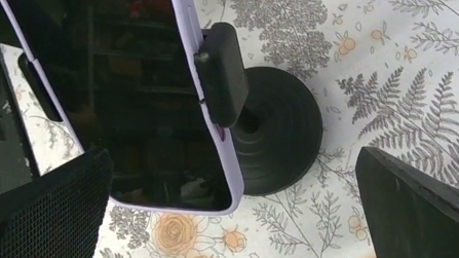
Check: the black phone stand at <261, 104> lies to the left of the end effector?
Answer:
no
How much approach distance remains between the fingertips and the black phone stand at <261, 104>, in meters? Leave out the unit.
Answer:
0.161
